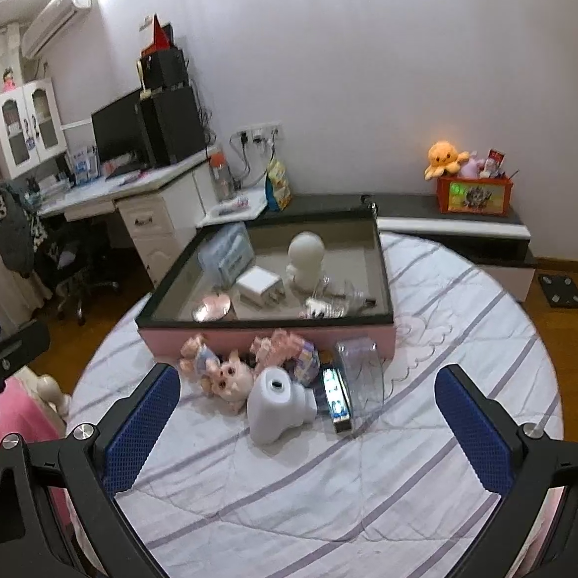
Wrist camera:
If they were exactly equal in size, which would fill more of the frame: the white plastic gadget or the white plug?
the white plastic gadget
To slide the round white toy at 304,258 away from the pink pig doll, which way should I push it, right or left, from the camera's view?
right
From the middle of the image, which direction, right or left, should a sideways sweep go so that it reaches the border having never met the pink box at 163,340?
right
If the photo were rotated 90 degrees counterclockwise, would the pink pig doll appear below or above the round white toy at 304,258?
below
